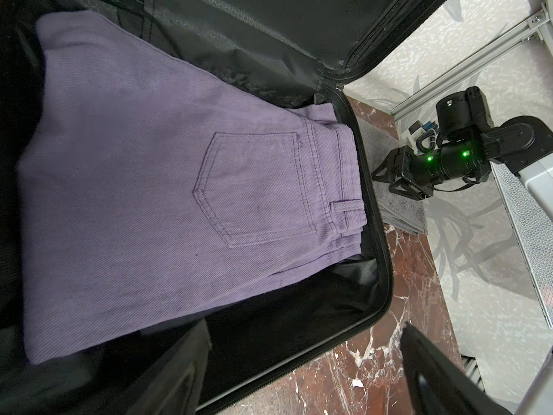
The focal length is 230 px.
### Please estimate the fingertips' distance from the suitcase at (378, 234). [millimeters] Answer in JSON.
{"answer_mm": 273}

